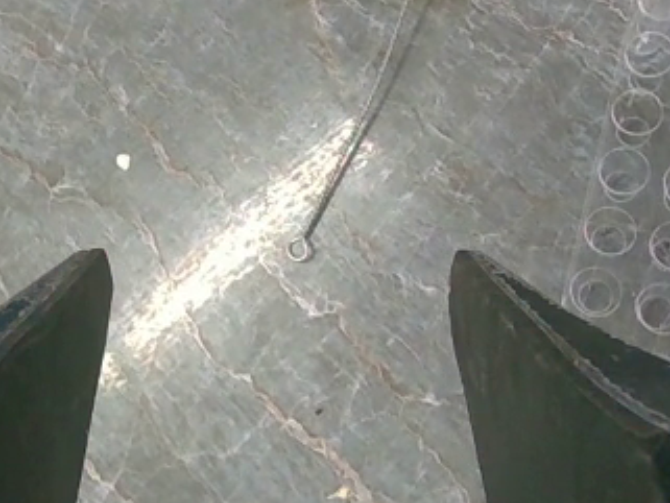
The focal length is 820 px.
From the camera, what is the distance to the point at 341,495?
0.971 feet

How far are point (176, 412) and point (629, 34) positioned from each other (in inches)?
8.44

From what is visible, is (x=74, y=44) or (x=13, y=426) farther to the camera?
(x=74, y=44)

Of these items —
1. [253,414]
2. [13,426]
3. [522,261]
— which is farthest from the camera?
[253,414]

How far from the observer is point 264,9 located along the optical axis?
0.327 metres

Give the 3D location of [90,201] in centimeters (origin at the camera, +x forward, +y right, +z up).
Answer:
(33.8, -10.3, 2.1)

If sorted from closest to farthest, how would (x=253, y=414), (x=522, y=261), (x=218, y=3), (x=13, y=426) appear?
(x=13, y=426) < (x=522, y=261) < (x=253, y=414) < (x=218, y=3)

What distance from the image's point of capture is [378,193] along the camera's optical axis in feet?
0.999

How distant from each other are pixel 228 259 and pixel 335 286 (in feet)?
0.145

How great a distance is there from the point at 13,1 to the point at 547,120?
9.72 inches

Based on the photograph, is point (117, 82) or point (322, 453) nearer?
point (322, 453)

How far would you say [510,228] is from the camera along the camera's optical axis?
0.290 meters

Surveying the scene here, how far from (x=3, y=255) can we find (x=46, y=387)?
25.7cm

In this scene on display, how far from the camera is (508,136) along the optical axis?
0.964ft

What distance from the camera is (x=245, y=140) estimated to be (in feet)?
1.056

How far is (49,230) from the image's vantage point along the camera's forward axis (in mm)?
342

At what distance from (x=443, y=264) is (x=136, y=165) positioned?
13.3 centimetres

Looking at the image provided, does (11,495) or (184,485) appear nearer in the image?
(11,495)

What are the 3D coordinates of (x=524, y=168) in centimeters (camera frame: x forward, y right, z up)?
(29.1, 6.7, 3.0)

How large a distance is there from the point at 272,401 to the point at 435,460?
2.44 inches

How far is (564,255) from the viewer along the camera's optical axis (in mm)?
284

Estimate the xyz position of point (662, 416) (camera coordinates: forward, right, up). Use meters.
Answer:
(0.080, 0.031, -0.015)

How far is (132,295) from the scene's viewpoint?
0.328m
